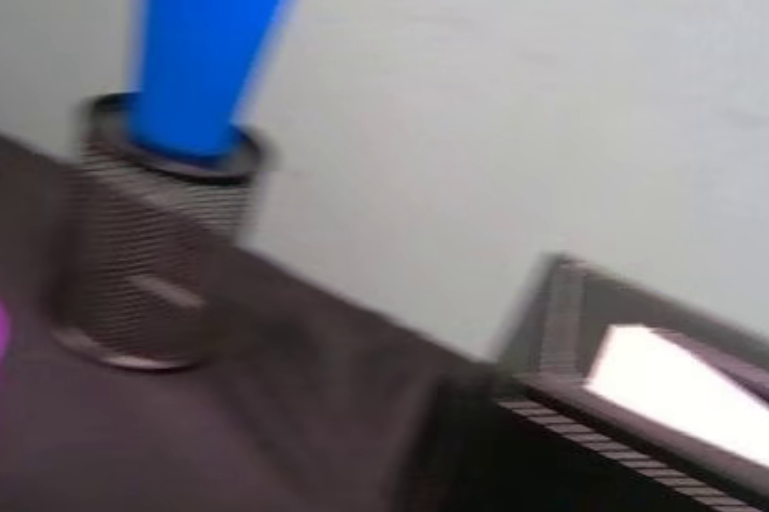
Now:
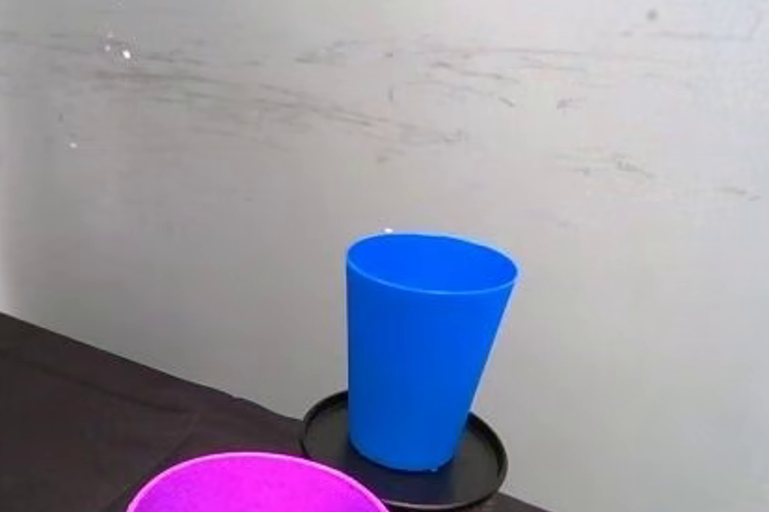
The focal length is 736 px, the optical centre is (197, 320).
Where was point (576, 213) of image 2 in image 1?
[400, 59]
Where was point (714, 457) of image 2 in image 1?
[467, 308]
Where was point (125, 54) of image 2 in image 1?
out of view
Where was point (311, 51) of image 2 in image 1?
out of view
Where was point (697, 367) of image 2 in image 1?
[470, 224]
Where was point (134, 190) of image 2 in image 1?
out of view
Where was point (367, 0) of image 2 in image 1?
out of view
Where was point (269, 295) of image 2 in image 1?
hidden
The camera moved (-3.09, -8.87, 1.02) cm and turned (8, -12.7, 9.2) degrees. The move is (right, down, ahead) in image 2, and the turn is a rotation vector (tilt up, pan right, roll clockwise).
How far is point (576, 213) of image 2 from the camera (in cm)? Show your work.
In image 1: (400, 59)
Lens distortion: small
With the camera's turn undone = (400, 59) rotated by (-8, 12.7, -9.2) degrees = (536, 110)
Parallax in y = 110 − 213 = -103 px
Pixels from centre = 110 − 320 = -210 px
Depth = (focal length × move down − pixels from centre × move ahead) ÷ parallax = (736 × (-8.87) − (-210) × 1.02) ÷ (-103) = (-6528.32 − (-214.2)) ÷ (-103) = -6314.12 ÷ (-103) = 61.3 cm
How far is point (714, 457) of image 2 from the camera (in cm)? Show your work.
In image 1: (467, 308)
Lens distortion: small
With the camera's turn undone = (467, 308) rotated by (-8, 12.7, -9.2) degrees = (675, 353)
Parallax in y = 353 − 457 = -104 px
Pixels from centre = 353 − 320 = 33 px
Depth = (focal length × move down − pixels from centre × move ahead) ÷ parallax = (736 × (-8.87) − 33 × 1.02) ÷ (-104) = (-6528.32 − 33.66) ÷ (-104) = -6561.98 ÷ (-104) = 63.1 cm
